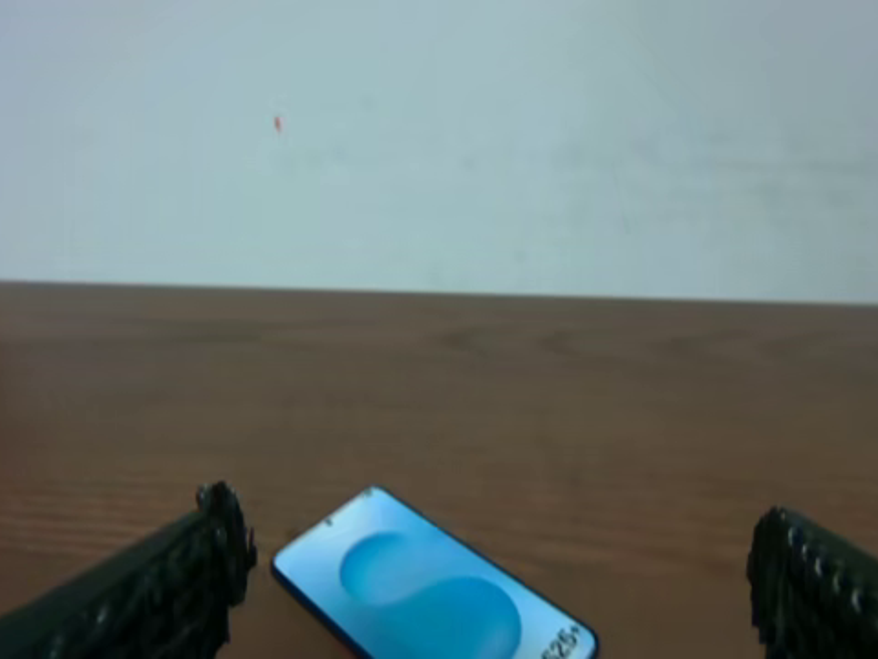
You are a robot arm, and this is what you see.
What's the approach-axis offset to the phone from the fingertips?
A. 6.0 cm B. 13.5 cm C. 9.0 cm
B

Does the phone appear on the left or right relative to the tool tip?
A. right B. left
B

